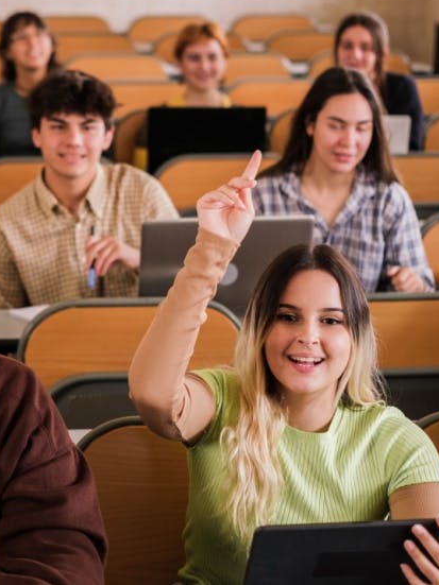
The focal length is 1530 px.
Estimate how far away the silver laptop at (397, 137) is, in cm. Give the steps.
Opposite edges: (396, 114), (396, 155)
True size: about 14.7 cm
Size in pixels = 155 - 114 = 41 px
Depth = focal length * true size / size in pixels = 1530 * 14.7 / 41 = 548.6 cm
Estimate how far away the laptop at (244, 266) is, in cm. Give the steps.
Opposite edges: (141, 242), (314, 239)
True size: about 39.1 cm
Size in pixels = sqrt((314 - 141)^2 + (242 - 239)^2) = 173 px
Depth = focal length * true size / size in pixels = 1530 * 39.1 / 173 = 345.8 cm
